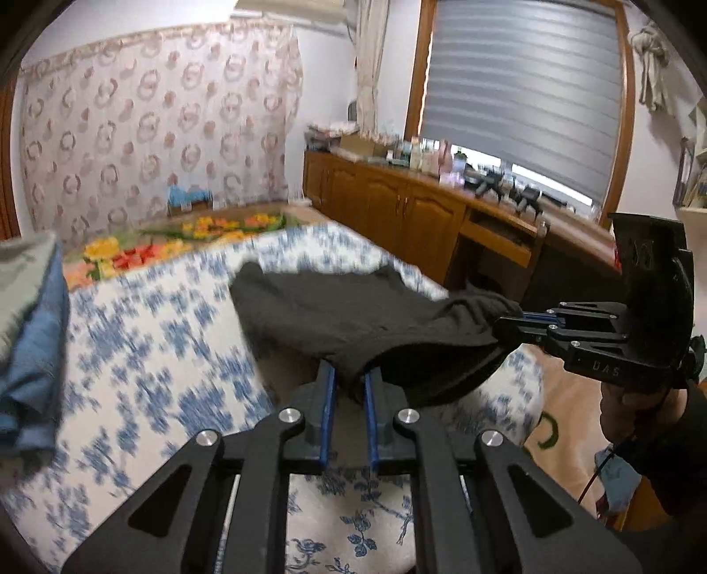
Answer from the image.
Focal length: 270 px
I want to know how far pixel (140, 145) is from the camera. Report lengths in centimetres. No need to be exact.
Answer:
About 122 centimetres from the camera.
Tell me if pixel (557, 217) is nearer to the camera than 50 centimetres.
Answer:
No.
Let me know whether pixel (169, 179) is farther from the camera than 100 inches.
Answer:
No.
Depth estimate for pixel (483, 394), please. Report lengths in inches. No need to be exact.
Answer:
10 inches from the camera.
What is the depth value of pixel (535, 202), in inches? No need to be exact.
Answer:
Its depth is about 42 inches.
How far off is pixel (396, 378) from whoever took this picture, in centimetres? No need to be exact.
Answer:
14 centimetres.
